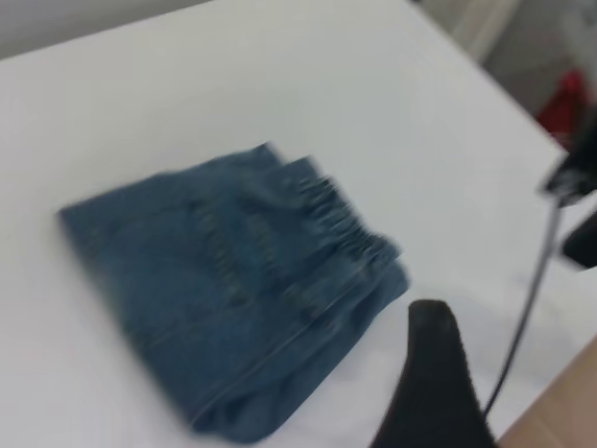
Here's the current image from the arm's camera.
**Give your best guess for how wide the pants at [229, 281] is. In meters, please.**
Around 0.265 m

